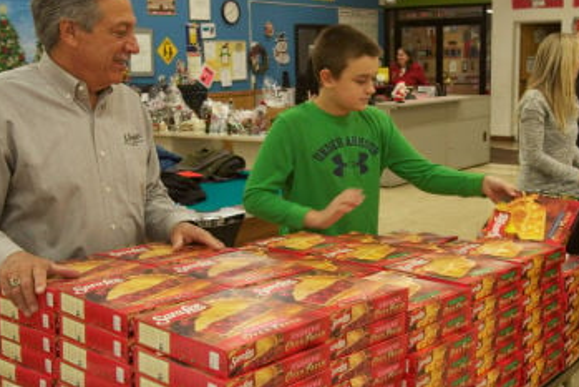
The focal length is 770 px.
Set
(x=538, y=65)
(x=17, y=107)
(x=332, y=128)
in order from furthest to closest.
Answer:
(x=538, y=65), (x=332, y=128), (x=17, y=107)

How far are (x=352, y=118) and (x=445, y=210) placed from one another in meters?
5.58

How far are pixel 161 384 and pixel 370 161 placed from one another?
1.42 metres

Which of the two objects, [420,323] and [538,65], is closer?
[420,323]

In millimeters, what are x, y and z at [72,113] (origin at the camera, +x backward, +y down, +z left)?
(-1894, -190, 521)

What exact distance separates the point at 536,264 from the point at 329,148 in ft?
2.61

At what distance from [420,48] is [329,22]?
192 cm

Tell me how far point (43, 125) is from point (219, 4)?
10215mm

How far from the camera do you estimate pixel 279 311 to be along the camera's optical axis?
122cm

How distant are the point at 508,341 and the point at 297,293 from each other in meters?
0.65

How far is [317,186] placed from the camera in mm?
2369

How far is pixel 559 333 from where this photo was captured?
200 cm

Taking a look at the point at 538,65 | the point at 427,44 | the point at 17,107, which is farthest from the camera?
the point at 427,44

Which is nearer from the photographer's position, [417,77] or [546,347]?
[546,347]

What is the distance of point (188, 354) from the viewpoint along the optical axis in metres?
1.11

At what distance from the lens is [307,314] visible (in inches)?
47.2

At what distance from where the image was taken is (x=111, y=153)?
6.39ft

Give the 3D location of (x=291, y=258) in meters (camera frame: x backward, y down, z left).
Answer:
(-1.69, 0.14, 0.00)

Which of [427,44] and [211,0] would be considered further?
[427,44]

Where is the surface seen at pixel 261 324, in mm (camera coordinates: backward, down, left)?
(-1152, 197, 42)

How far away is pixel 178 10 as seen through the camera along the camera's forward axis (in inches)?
440

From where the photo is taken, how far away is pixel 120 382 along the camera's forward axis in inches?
49.5

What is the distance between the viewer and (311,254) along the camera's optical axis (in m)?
1.73
